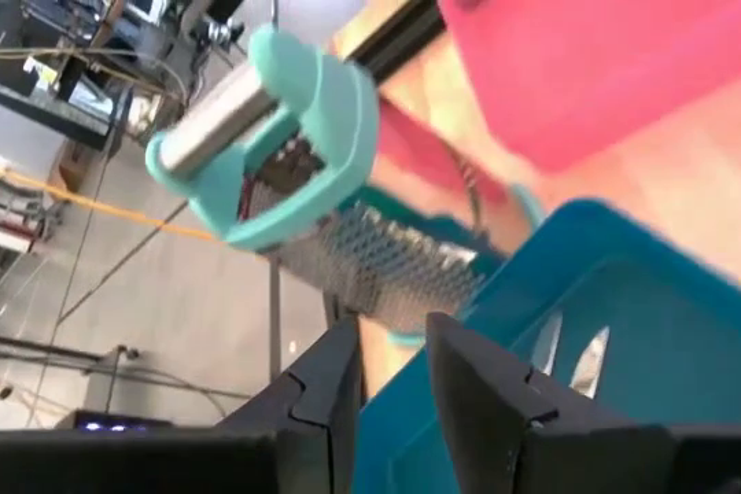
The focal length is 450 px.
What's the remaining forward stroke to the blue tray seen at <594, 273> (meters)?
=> 0.173m
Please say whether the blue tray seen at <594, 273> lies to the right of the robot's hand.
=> yes
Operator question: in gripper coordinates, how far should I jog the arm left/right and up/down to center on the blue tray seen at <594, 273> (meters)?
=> right: 0.153m, then down: 0.058m
